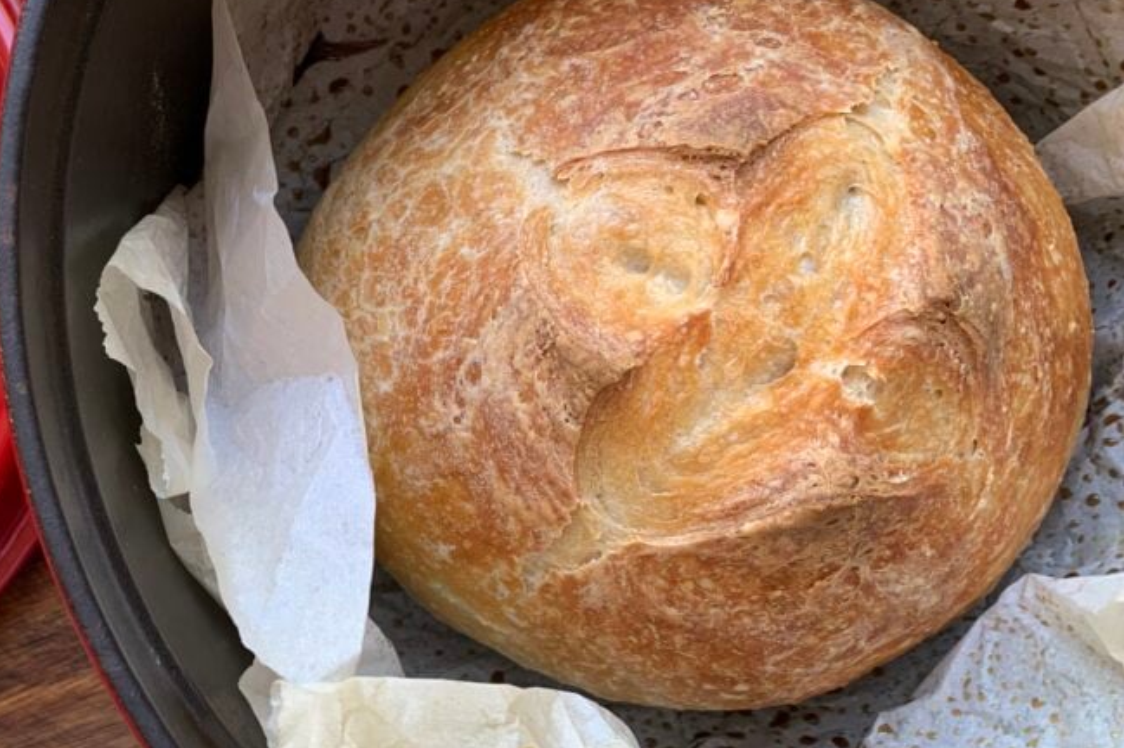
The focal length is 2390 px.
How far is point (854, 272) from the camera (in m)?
0.516
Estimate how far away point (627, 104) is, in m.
0.531
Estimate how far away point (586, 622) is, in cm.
54.0
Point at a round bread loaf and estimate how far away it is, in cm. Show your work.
Pixel: (704, 331)
Opposite edges: (390, 113), (1019, 549)
Span in the image = √((1019 - 390)² + (549 - 113)²) = 765 px
True span ≈ 16.9 cm
Depth = focal length · true span / span in the image = 2390 · 16.9 / 765 = 52.8 cm
